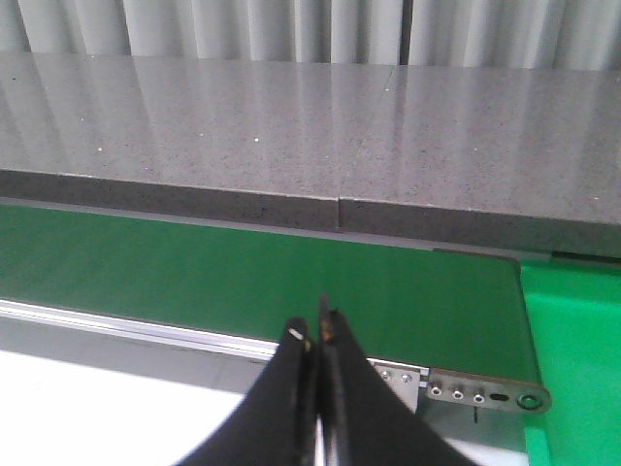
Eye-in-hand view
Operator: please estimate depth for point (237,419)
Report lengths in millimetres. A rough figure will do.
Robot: about 73mm
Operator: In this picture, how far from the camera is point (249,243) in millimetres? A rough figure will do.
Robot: about 486mm
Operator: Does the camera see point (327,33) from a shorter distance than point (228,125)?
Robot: no
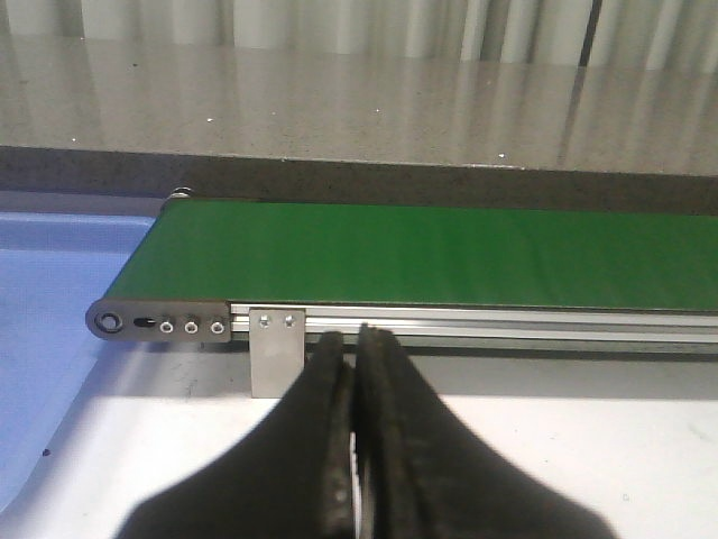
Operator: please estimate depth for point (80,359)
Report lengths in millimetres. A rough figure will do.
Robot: about 333mm
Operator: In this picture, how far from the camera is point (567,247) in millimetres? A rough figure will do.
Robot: about 412mm
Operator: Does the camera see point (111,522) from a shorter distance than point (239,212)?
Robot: yes
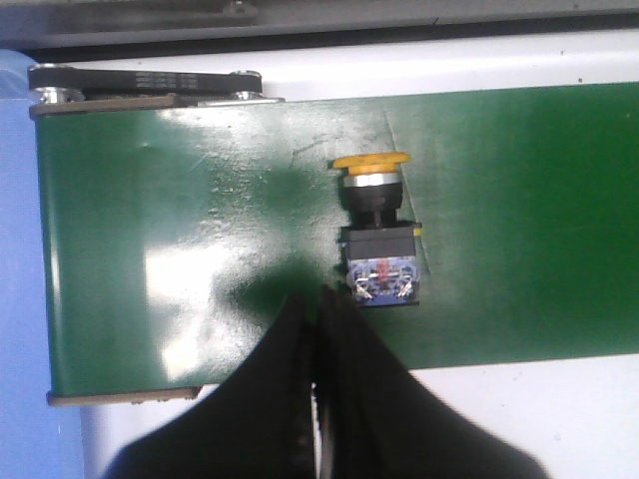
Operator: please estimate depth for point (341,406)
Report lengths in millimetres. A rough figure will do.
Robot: about 81mm
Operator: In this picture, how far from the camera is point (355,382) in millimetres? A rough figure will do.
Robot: about 77mm
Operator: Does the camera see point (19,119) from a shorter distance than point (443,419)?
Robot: no
